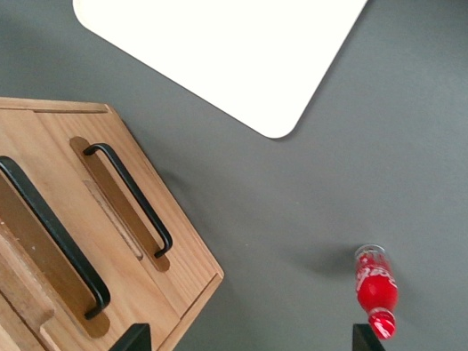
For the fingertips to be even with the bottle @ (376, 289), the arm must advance 26 cm.
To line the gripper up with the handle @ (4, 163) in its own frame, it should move 22 cm to the left and 8 cm up.
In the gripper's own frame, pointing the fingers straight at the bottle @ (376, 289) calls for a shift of 14 cm to the right and 7 cm down.
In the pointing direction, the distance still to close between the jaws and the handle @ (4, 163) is 15 cm.
